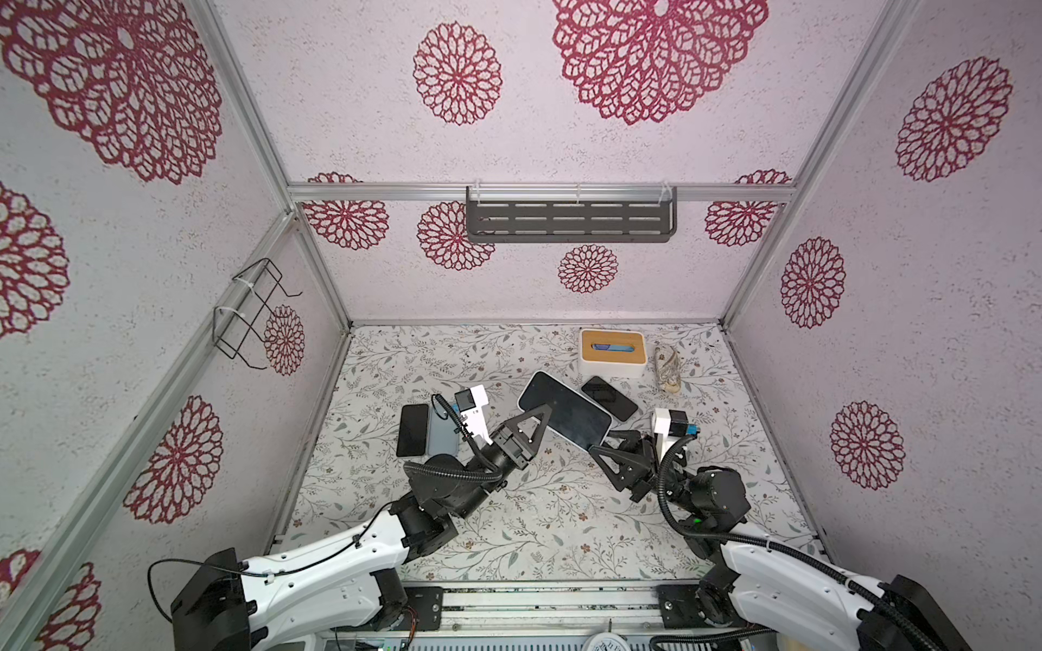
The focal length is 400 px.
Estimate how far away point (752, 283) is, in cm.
114.3
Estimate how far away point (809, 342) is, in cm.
94.9
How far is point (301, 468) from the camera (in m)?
0.961
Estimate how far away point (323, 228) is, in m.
1.025
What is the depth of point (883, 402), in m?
0.762
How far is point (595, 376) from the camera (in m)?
1.106
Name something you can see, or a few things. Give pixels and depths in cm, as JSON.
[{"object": "black phone pale green case", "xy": [412, 440], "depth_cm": 97.6}, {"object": "black phone white case", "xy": [573, 413], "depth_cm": 63.9}, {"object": "map print glasses case", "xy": [668, 364], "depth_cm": 109.5}, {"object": "white tissue box wooden lid", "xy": [622, 354], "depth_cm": 108.3}]
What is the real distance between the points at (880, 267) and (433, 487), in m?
0.896
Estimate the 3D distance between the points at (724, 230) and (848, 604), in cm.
87.3
